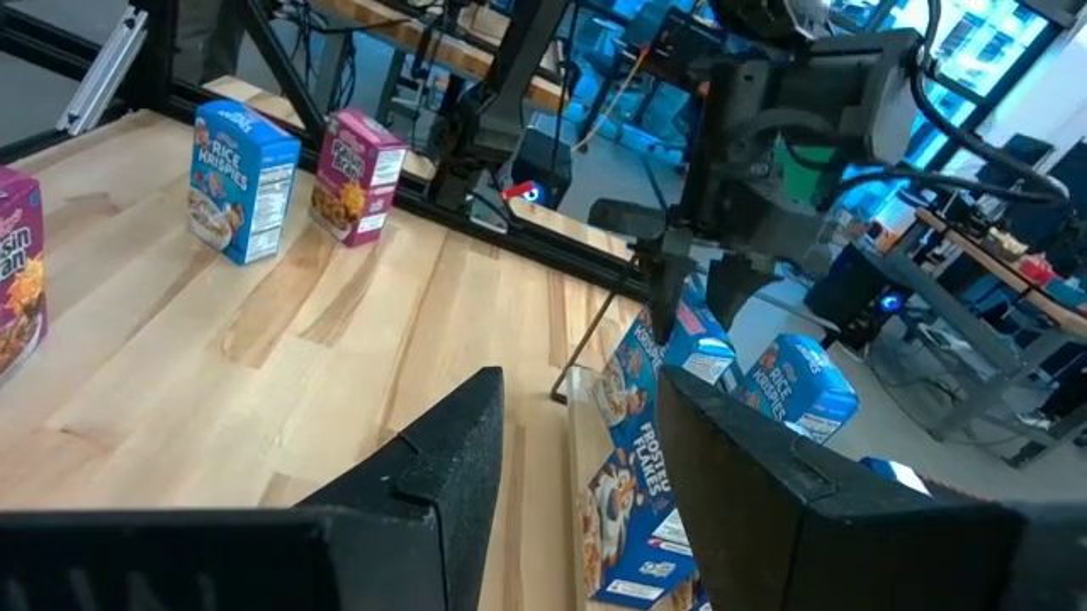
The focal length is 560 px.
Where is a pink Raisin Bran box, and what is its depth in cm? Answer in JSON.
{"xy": [364, 153], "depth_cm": 53.7}
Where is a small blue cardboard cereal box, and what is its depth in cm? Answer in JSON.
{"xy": [794, 387], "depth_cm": 42.9}
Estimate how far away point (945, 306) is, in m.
3.108
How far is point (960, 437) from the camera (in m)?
2.935
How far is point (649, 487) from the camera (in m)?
0.301
